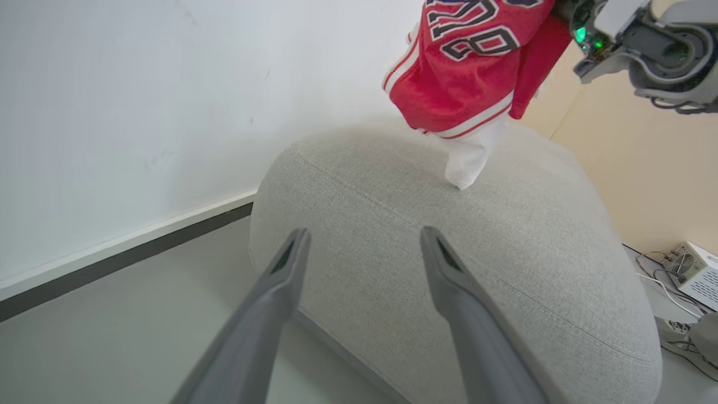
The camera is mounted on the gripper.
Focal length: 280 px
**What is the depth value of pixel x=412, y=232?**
12.2 in

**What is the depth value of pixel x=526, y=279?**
11.1 in

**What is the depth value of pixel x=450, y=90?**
10.6 in

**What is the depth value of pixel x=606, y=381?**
9.7 in

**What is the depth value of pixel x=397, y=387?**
14.2 in

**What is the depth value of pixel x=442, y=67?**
10.2 in

